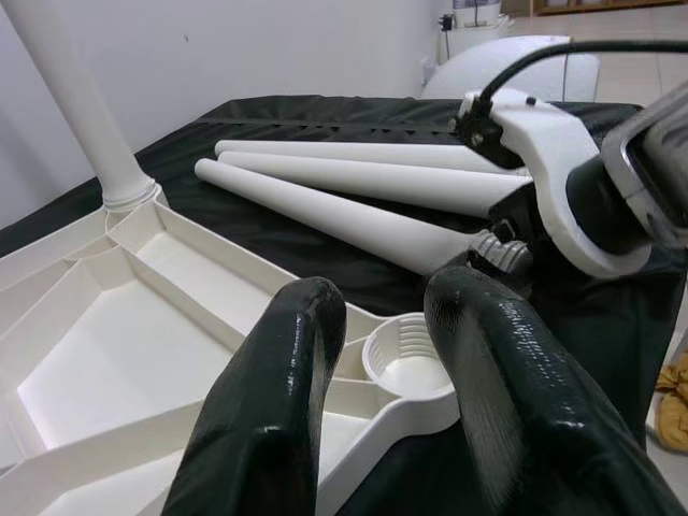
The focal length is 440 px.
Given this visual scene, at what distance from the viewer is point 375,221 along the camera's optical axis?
1.029 feet

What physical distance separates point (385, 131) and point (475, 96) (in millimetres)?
315

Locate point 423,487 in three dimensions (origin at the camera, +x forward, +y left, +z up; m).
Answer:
(0.177, -0.031, -0.097)

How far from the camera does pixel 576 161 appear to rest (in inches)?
8.07

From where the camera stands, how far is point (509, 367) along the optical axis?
0.204 ft

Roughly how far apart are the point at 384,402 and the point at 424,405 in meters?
0.017

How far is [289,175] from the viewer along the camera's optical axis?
428 mm

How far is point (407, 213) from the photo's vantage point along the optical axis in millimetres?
360

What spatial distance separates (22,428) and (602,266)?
29.9 centimetres

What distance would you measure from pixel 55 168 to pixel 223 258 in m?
0.326

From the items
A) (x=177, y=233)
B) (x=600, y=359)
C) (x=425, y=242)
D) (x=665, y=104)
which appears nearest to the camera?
(x=665, y=104)

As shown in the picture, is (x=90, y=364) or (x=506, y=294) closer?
(x=506, y=294)

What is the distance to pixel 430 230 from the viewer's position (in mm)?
287

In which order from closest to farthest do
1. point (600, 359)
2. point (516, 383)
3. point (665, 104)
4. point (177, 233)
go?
point (516, 383)
point (665, 104)
point (600, 359)
point (177, 233)

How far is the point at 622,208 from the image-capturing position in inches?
7.23

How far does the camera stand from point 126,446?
0.204 m

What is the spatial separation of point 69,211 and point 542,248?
0.460 m

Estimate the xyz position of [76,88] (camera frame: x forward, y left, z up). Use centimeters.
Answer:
(34.0, 21.6, 13.0)

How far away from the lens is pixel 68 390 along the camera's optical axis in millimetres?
243

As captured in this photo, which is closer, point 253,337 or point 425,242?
point 253,337

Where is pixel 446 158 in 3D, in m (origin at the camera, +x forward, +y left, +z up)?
(0.358, -0.081, 0.078)

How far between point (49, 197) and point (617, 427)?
0.592 m

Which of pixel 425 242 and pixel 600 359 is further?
pixel 425 242
